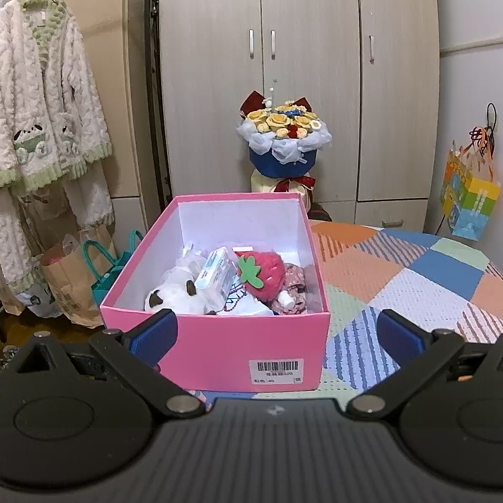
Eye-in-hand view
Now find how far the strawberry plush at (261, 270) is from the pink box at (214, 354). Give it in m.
0.134 m
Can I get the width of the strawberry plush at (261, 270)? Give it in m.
0.055 m
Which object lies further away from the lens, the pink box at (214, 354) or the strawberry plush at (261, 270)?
the strawberry plush
